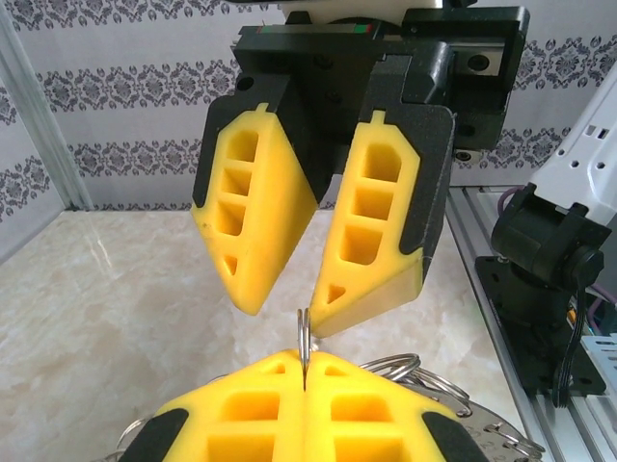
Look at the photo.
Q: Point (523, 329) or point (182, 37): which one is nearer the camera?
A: Looking at point (523, 329) and point (182, 37), the camera sits closer to point (523, 329).
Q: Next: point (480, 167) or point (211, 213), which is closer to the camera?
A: For point (480, 167) versus point (211, 213), closer to the camera is point (211, 213).
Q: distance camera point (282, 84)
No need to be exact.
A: As far as I can tell, point (282, 84) is 5 in from the camera.
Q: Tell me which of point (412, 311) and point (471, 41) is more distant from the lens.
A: Measured from the camera, the farther of point (412, 311) and point (471, 41) is point (412, 311).
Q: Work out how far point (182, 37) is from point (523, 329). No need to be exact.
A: Taking depth into account, point (182, 37) and point (523, 329) are 25 in apart.
